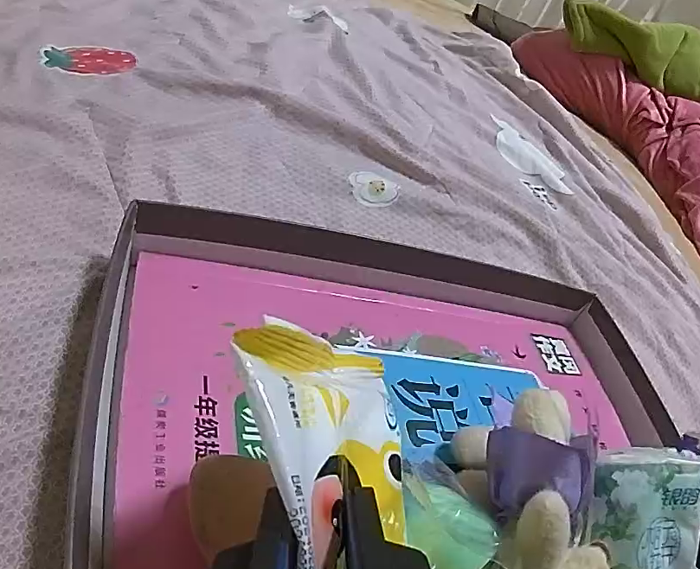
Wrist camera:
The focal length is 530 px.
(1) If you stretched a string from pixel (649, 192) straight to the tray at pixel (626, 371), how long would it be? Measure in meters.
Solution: Straight line: 0.642m.
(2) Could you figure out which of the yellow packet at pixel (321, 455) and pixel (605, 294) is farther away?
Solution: My answer is pixel (605, 294).
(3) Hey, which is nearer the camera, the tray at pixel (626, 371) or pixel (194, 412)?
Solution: Pixel (194, 412), it seems.
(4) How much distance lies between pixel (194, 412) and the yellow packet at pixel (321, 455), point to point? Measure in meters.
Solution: Estimated: 0.095m.
